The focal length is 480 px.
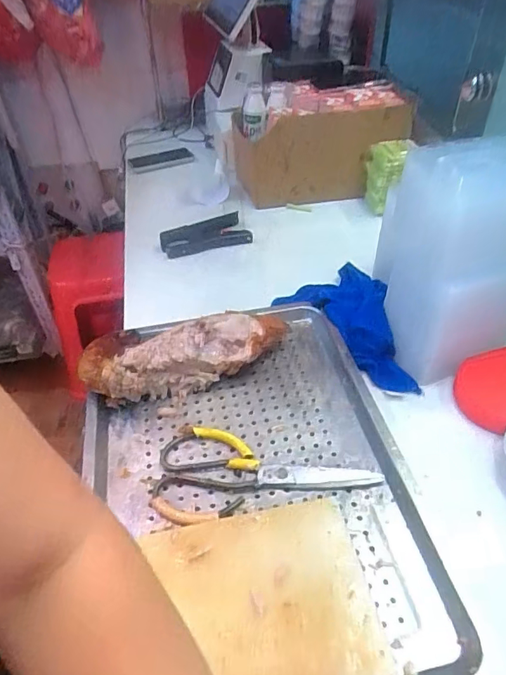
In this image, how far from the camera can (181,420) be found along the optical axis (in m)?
0.593

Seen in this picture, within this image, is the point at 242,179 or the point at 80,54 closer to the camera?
the point at 242,179

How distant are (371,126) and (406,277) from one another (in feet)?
1.392

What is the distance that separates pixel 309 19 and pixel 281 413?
1032mm

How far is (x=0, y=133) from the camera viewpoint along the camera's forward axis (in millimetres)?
1536

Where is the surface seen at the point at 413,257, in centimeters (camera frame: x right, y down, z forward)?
(21.0, -10.4, 62.4)

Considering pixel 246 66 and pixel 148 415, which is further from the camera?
pixel 246 66

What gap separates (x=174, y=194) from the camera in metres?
1.215

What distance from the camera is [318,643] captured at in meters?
0.394

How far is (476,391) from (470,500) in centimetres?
14.6

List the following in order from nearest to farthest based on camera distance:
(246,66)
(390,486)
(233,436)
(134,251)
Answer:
(390,486), (233,436), (246,66), (134,251)

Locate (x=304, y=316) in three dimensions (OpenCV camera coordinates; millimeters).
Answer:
(77, -32, 712)

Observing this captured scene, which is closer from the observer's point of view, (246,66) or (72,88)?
(246,66)

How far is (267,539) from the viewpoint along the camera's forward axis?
0.456m

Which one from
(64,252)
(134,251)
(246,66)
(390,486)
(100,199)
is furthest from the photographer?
(100,199)

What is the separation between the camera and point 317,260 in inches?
40.76

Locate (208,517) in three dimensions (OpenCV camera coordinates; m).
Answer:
(-0.045, 0.184, 0.486)

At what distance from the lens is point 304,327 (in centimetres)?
70.2

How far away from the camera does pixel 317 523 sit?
1.539 ft

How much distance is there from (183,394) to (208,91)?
1.062 m

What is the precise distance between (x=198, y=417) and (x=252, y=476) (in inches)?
4.46

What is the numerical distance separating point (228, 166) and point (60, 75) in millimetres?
818

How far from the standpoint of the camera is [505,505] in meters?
0.523
